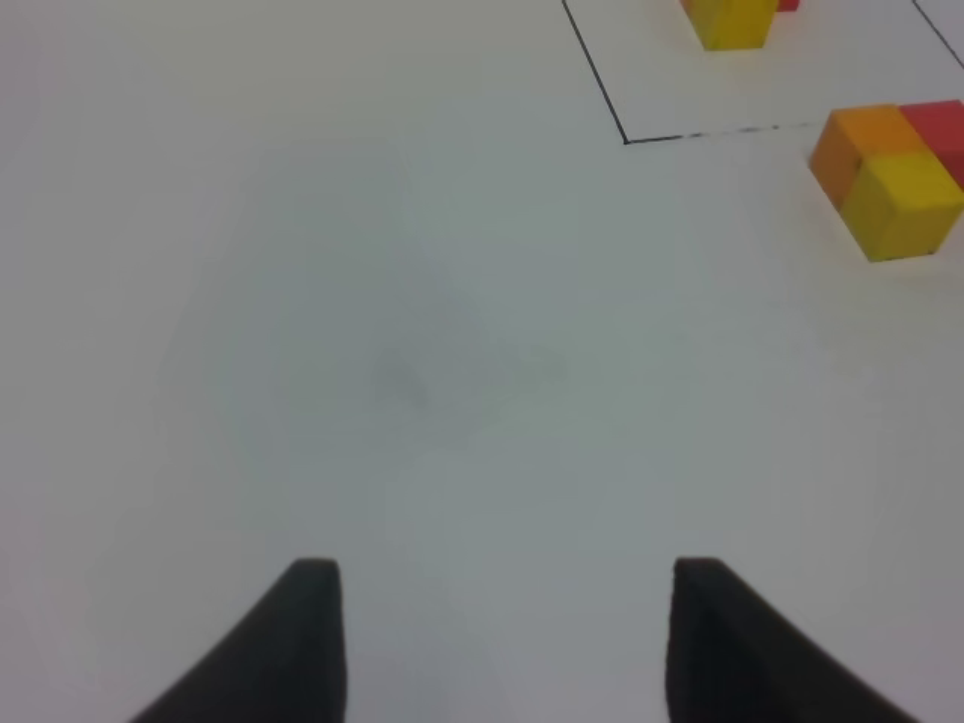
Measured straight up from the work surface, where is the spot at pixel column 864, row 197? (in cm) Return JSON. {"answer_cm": 2.1}
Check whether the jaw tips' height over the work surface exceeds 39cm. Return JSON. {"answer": false}
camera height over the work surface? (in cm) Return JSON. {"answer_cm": 35.1}
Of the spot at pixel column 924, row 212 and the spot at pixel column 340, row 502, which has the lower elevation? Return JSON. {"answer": "spot at pixel column 340, row 502"}
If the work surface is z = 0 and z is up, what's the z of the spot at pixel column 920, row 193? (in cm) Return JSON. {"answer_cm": 3.9}
